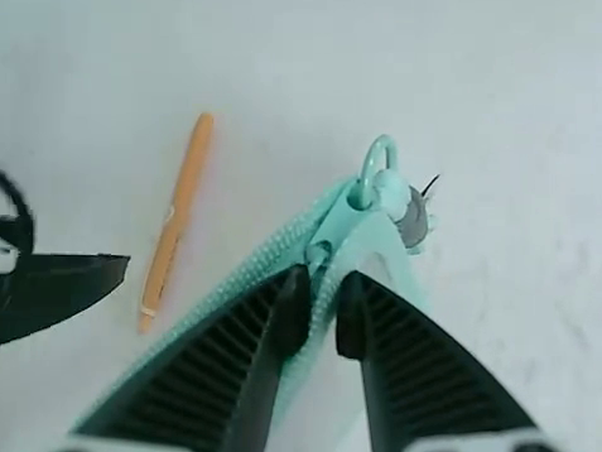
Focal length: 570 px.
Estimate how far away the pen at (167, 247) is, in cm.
33.8
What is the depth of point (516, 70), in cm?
32.7
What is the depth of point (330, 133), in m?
0.338
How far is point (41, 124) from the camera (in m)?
0.371
